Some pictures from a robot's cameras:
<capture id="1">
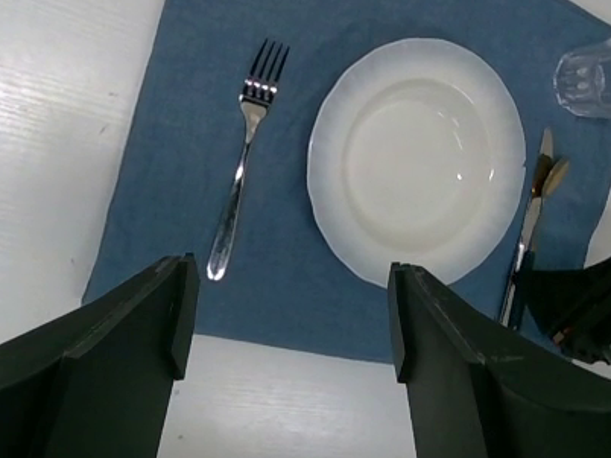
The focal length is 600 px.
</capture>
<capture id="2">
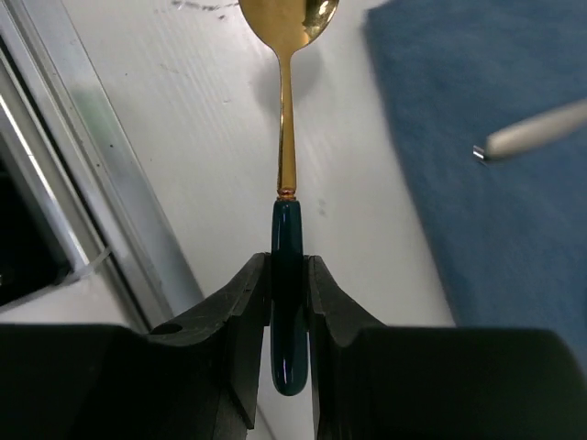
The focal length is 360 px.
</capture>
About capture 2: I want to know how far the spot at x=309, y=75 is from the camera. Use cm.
about 19.7 cm

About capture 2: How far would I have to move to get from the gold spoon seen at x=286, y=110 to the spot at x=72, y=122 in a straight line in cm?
about 13.6 cm

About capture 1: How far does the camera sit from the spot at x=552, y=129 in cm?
about 58.1 cm

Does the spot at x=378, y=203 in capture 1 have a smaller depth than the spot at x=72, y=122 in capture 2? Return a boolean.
false

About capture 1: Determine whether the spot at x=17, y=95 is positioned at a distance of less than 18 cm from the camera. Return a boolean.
false

